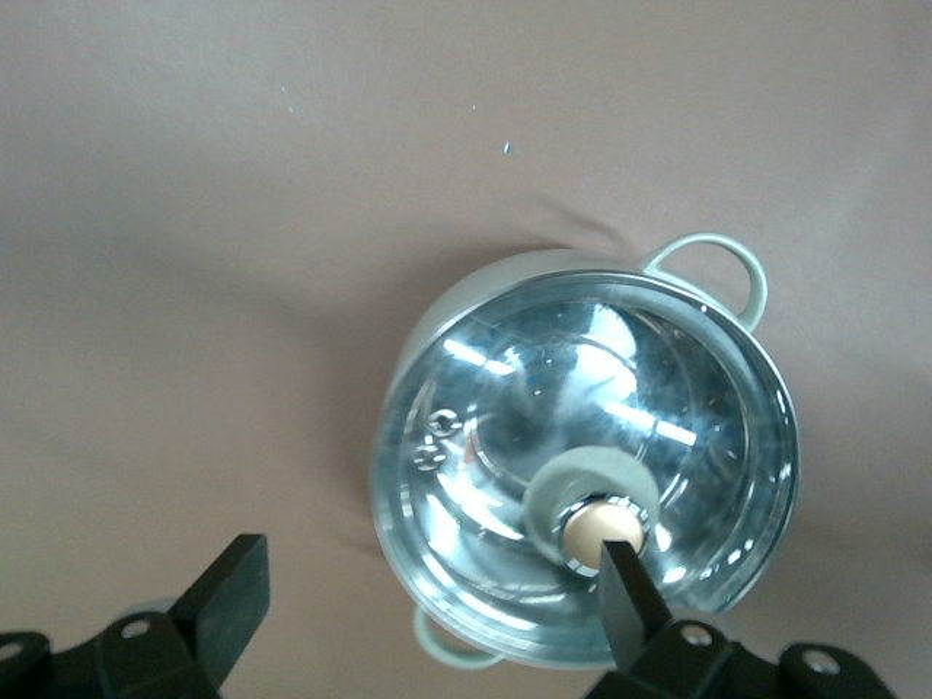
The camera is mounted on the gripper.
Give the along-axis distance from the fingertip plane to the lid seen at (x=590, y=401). 22.8 centimeters.
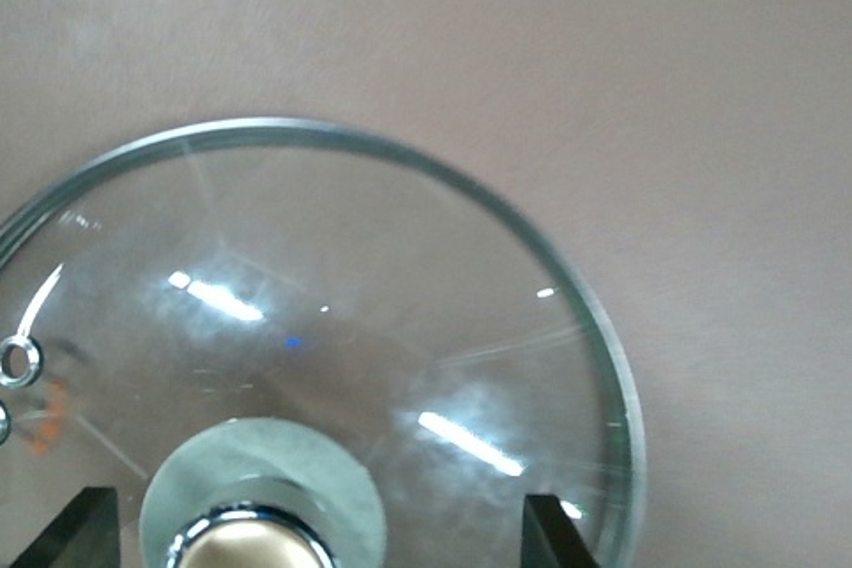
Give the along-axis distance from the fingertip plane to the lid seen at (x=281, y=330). 6.5 centimeters.
